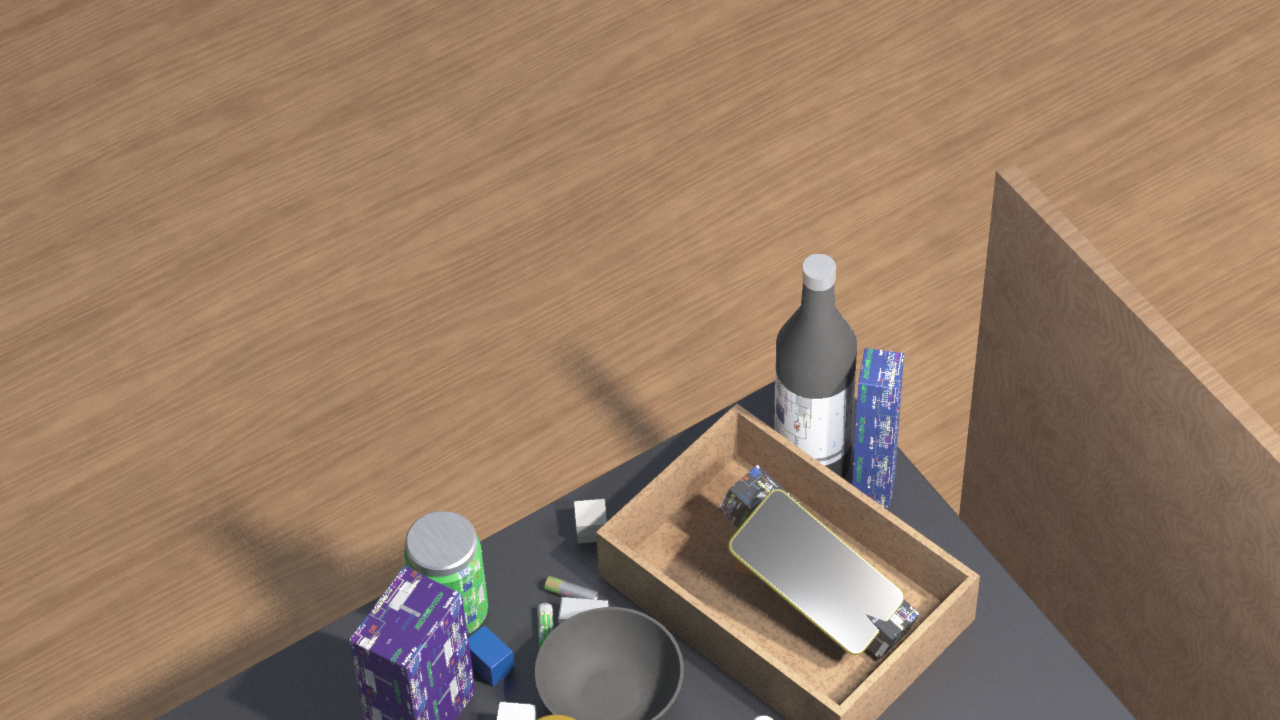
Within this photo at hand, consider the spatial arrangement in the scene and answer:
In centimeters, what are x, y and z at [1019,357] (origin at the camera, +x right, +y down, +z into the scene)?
(40.0, -0.3, 310.2)

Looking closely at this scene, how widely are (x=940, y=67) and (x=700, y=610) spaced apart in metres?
1.932

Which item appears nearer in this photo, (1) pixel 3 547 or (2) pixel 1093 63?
(1) pixel 3 547

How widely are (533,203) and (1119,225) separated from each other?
857mm

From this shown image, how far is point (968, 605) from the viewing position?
9.021 ft

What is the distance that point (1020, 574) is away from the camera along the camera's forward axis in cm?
336.4

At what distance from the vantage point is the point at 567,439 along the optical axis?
13.370 feet

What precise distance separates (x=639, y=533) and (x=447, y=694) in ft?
0.864

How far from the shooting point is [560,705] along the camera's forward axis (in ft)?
8.934

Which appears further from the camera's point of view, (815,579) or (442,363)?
(442,363)

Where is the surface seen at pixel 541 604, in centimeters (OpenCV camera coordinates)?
(-9.4, 23.2, 279.4)

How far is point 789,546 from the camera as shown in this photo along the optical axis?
272.2 cm

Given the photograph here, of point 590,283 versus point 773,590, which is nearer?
point 773,590

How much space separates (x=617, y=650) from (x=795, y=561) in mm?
191

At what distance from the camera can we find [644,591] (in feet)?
9.106

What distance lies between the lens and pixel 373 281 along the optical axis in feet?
13.957

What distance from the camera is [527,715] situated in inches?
106.23
